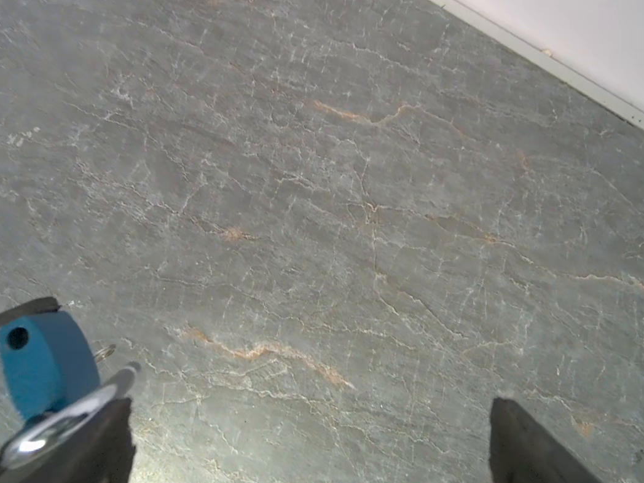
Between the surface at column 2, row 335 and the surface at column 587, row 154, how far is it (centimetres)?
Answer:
The segment joining the surface at column 587, row 154 and the surface at column 2, row 335 has a length of 53.7 centimetres.
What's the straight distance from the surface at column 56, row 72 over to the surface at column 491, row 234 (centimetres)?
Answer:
The vector from the surface at column 56, row 72 to the surface at column 491, row 234 has a length of 52.8 centimetres.
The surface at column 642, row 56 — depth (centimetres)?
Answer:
By my estimate, the surface at column 642, row 56 is 44.5 centimetres from the camera.
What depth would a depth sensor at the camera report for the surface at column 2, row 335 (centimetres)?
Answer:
The surface at column 2, row 335 has a depth from the camera of 13.1 centimetres.
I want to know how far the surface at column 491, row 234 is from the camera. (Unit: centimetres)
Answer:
The image puts the surface at column 491, row 234 at a depth of 45.0 centimetres.
